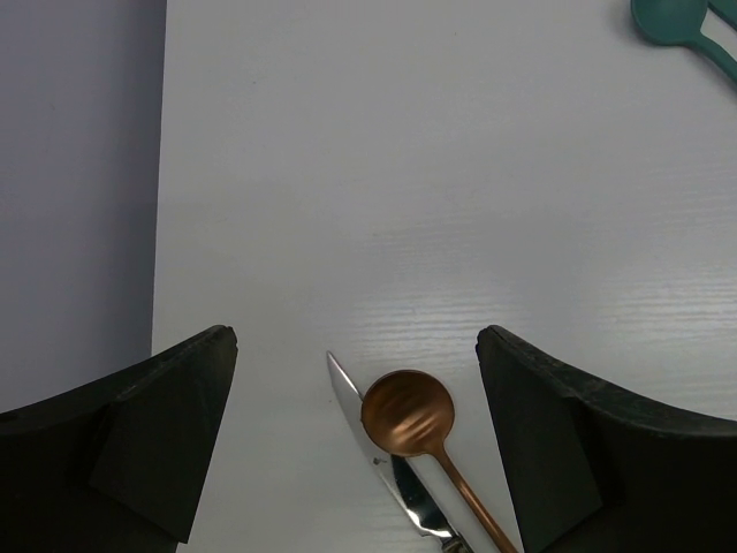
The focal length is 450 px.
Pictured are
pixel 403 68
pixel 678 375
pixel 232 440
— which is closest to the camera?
pixel 678 375

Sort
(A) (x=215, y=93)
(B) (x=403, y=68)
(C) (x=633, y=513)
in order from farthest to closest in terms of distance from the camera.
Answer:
(A) (x=215, y=93)
(B) (x=403, y=68)
(C) (x=633, y=513)

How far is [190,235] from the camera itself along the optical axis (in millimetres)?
304

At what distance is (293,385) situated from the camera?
0.270 metres

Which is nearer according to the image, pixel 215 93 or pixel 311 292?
pixel 311 292

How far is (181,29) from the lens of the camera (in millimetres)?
339

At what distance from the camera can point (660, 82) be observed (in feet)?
0.839

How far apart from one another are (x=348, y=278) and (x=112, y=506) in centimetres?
20.1

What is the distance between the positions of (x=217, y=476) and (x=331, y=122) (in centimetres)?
23.4

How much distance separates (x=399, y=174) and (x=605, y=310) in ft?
0.465

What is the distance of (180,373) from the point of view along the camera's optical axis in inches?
4.31

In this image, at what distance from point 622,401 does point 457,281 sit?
0.181m

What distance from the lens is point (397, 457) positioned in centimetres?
24.9

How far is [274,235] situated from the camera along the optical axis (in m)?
0.291

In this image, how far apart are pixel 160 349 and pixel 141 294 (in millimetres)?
47

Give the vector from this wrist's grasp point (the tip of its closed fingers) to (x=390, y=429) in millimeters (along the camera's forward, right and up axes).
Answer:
(84, 16, -60)

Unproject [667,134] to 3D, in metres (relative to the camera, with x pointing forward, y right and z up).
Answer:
(0.250, 0.166, 0.083)

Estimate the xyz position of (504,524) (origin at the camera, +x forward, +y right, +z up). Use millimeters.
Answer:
(233, 69, -126)

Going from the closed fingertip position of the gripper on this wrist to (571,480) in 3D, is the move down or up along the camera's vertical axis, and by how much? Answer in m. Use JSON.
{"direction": "down", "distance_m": 0.019}

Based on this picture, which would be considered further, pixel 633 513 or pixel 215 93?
pixel 215 93

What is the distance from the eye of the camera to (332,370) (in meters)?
0.267

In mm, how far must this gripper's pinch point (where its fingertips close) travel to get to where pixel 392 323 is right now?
116

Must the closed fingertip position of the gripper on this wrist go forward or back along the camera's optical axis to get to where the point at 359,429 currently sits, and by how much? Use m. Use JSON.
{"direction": "forward", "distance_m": 0.107}

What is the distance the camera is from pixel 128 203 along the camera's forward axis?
0.322 meters

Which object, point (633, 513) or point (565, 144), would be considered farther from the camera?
point (565, 144)

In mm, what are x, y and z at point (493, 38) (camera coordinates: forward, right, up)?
(283, 77, 155)

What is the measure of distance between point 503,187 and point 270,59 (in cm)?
18.9
